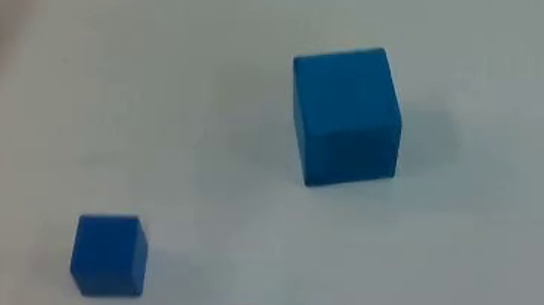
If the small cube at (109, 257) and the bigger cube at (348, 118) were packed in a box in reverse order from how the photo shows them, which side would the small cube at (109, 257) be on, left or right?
Right

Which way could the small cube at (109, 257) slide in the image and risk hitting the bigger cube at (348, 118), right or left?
Right

